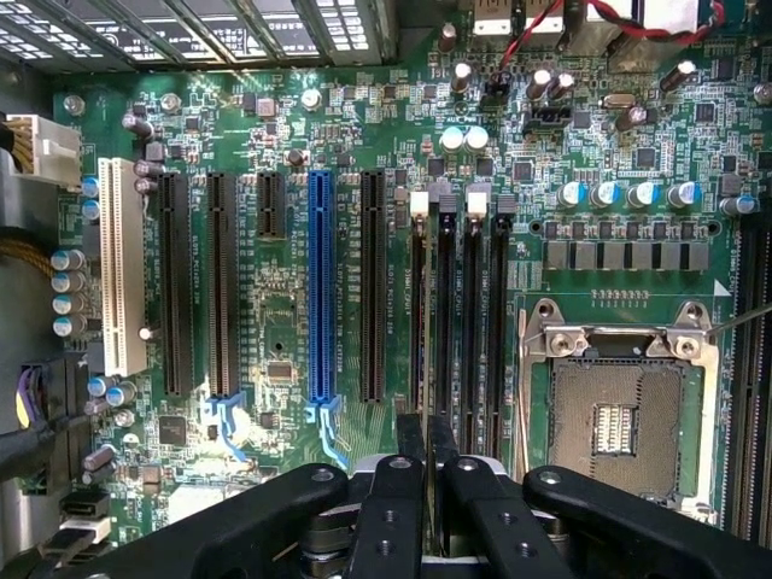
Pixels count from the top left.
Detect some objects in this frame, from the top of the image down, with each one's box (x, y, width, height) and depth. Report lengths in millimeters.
green motherboard: [55, 37, 717, 507]; 185 mm
white power connector: [7, 115, 75, 72]; 179 mm
white expansion slot: [98, 158, 49, 218]; 182 mm
black expansion slot: [361, 170, 26, 233]; 184 mm
blue expansion slot: [308, 170, 27, 234]; 187 mm
black expansion slot: [257, 171, 29, 68]; 181 mm
black expansion slot: [206, 172, 33, 226]; 185 mm
black expansion slot: [158, 172, 36, 224]; 189 mm
black expansion slot: [434, 194, 22, 221]; 184 mm
black expansion slot: [726, 205, 46, 343]; 183 mm
black memory slot: [486, 216, 25, 244]; 173 mm
black memory slot: [460, 220, 22, 234]; 179 mm
black memory slot: [410, 223, 16, 188]; 185 mm

